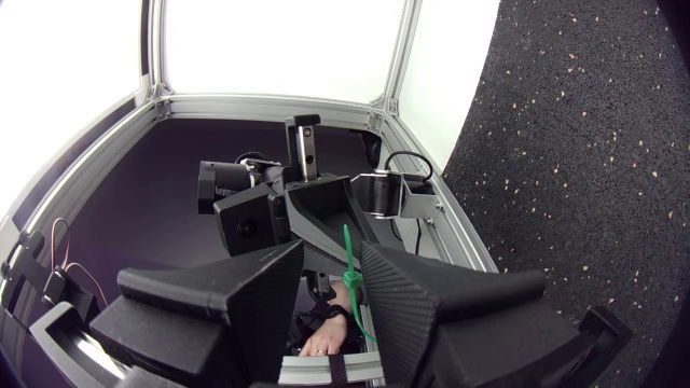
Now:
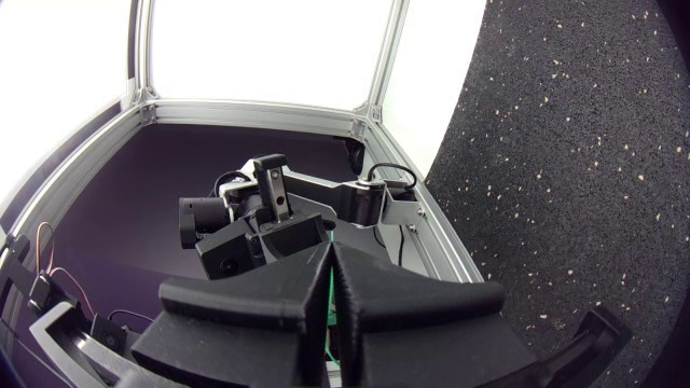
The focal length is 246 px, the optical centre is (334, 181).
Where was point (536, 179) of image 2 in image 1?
[553, 173]
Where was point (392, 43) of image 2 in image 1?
[408, 36]
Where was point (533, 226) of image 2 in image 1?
[549, 221]
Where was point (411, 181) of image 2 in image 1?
[428, 173]
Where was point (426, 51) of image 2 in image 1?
[442, 44]
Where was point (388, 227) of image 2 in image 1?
[405, 221]
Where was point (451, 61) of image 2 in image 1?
[467, 55]
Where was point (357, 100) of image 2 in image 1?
[374, 93]
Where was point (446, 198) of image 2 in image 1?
[464, 192]
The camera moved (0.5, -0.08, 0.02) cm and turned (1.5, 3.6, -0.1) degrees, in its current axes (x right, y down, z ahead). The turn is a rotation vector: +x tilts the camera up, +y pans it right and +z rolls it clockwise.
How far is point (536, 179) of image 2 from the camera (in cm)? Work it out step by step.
In image 1: (553, 173)
Lens distortion: too large to triangulate
Depth by eye ≈ 21.4 cm
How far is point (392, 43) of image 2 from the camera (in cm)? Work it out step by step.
In image 1: (408, 36)
Lens distortion: too large to triangulate
Depth by eye ≈ 61.1 cm
